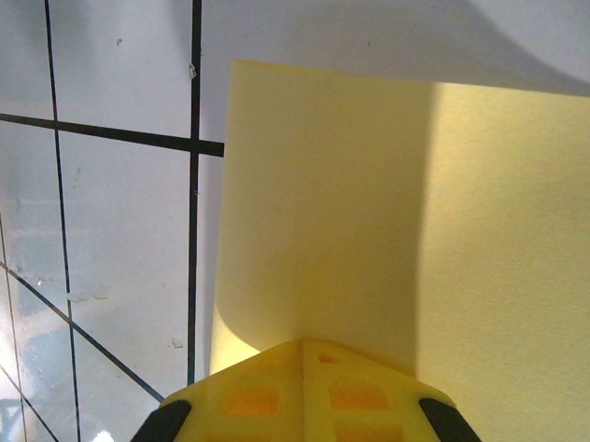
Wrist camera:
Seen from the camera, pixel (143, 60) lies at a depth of 0.119 m.
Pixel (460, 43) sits 0.063 m from the camera.
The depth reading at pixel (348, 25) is 0.075 m.
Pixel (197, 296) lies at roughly 0.119 m from the camera.
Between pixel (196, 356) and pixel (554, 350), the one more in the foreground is pixel (554, 350).
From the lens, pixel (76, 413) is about 0.206 m away.
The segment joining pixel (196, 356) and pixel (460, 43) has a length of 0.116 m.
